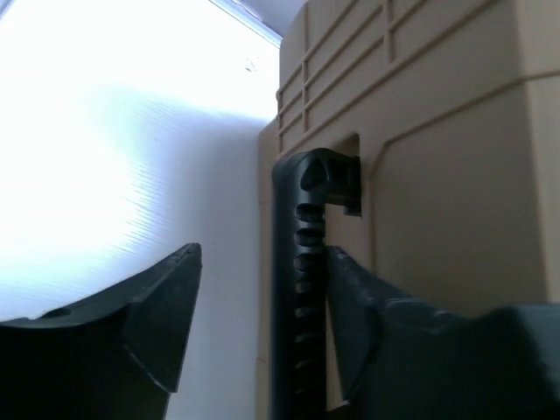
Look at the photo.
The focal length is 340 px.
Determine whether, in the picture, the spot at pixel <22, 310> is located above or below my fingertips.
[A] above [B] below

B

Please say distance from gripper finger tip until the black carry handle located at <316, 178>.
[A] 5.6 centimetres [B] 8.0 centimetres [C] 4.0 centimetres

C

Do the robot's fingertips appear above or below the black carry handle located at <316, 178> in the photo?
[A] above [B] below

B

